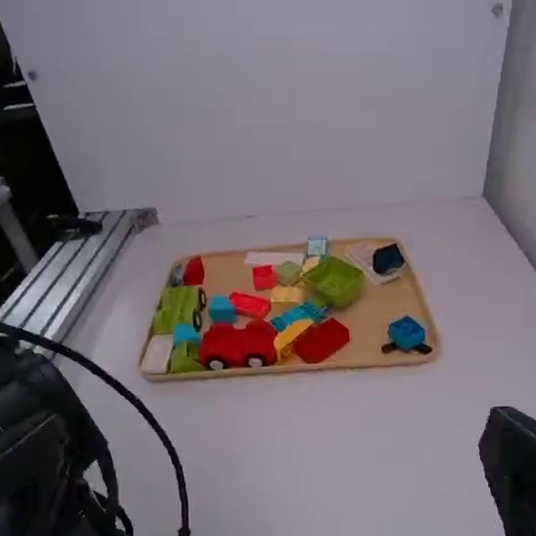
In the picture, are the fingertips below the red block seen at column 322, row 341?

Yes.

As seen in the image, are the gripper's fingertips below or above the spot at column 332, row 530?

The gripper's fingertips appear above the spot at column 332, row 530 in the image.

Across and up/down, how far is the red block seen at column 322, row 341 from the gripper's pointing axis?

It's 5.8 cm right and 23.5 cm down.

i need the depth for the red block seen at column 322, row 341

53.5 cm from the camera.

